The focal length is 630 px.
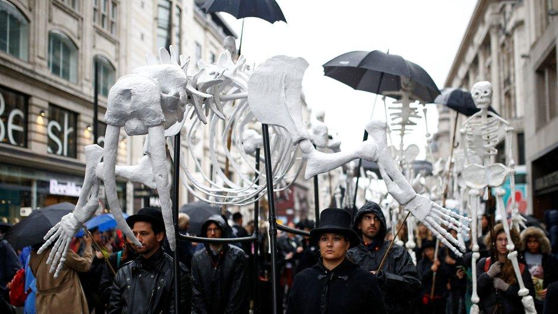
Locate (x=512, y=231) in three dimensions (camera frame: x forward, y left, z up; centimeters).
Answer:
(741, -276, -88)

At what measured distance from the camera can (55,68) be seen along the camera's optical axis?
64.0 feet

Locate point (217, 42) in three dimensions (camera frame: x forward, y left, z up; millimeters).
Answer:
(40127, 3942, 7295)

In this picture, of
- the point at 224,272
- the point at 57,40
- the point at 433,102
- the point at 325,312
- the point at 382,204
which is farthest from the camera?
the point at 57,40

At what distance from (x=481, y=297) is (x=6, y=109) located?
45.0ft

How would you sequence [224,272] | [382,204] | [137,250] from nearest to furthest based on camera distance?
[137,250] → [224,272] → [382,204]

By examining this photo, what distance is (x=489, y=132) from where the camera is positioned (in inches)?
313

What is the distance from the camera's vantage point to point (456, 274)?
8.59 metres

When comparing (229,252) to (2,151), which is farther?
(2,151)

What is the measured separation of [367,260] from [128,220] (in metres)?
2.27

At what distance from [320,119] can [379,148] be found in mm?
6565

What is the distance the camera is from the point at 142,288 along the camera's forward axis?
5.00 meters

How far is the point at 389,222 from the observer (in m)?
15.2

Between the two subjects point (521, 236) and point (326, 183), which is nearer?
point (521, 236)

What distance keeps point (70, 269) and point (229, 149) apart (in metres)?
2.59

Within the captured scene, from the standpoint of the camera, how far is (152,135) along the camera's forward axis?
4.35m

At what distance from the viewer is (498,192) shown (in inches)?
306

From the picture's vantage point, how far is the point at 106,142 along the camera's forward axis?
4.36m

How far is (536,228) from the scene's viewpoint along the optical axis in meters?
7.73

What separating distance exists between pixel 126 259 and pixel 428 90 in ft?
14.8

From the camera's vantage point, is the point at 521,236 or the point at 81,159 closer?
the point at 521,236

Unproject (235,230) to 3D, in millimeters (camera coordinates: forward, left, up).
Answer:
(10384, 726, -1211)

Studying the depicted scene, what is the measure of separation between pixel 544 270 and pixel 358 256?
298 centimetres
